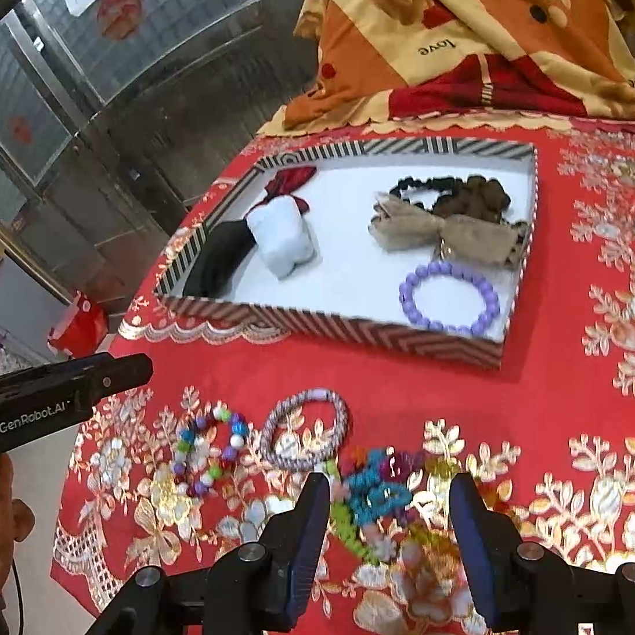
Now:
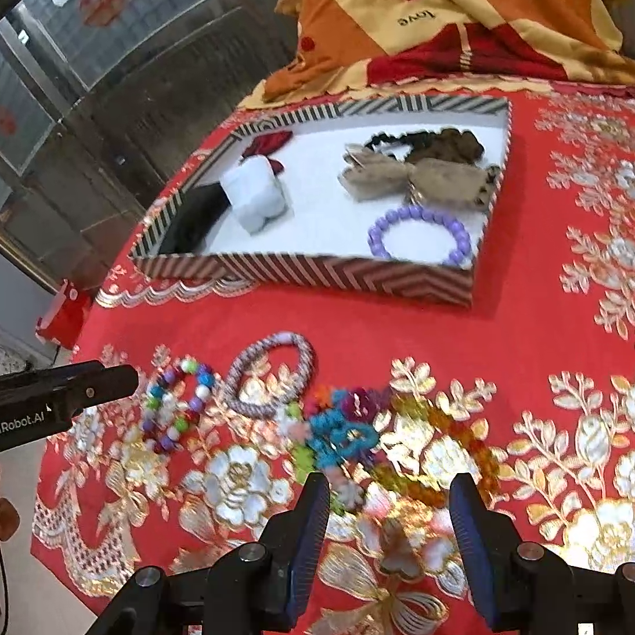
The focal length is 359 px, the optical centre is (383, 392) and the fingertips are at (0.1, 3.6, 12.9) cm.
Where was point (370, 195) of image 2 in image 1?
[399, 246]
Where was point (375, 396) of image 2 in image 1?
[409, 457]
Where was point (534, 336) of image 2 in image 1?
[557, 400]
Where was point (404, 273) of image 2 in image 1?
[438, 341]
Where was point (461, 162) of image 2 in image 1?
[489, 218]
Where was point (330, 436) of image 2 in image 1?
[367, 495]
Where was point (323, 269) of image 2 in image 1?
[358, 329]
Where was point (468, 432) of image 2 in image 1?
[494, 493]
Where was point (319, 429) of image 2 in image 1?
[357, 488]
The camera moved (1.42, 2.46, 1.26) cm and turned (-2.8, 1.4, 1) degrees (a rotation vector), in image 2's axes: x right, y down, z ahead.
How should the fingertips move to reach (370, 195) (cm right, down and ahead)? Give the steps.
In image 1: (399, 246)
Lens distortion: too large to triangulate
Depth ≈ 24.7 cm
Right of the camera ≈ -1.0 cm
Down from the camera ≈ -15.2 cm
Offset = (right, down, depth) - fingertips = (-1.0, -15.2, 24.7) - (0.1, 3.6, 12.9) = (-1.1, -18.8, 11.8) cm
Would the fingertips close on that exact spot? no
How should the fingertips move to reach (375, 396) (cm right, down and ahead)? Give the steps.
In image 1: (409, 457)
Lens distortion: small
With the camera's turn undone = (409, 457) rotated by (2.8, -1.4, -1) degrees = (401, 439)
Parallax in y = 439 - 396 = 43 px
Pixels from centre = 439 - 392 = 47 px
Depth = (focal length × move down - pixels from centre × move ahead) / parallax = (359 × 2.46 - 47 × 1.26) / 43 = (883.14 - 59.22) / 43 = 823.92 / 43 = 19.2 cm
Right of the camera = (x - centre x) × depth / focal length = (375 - 383) × 19.2 / 359 = -0.4 cm
Down from the camera = (y - centre y) × depth / focal length = (396 - 392) × 19.2 / 359 = 0.2 cm
Offset = (right, down, depth) - fingertips = (-0.4, 0.2, 19.2) - (0.1, 3.6, 12.9) = (-0.5, -3.4, 6.3) cm
Would the fingertips close on that exact spot? no
